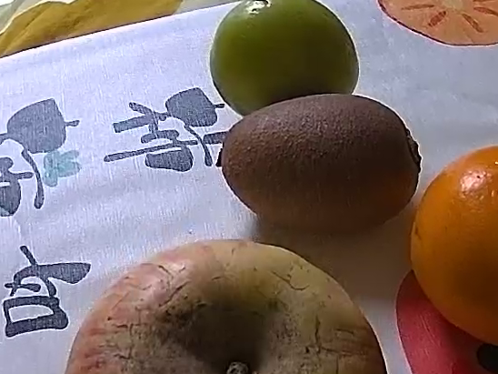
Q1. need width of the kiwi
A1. My estimate is 4.6 cm.

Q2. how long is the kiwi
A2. It's about 6.7 cm long.

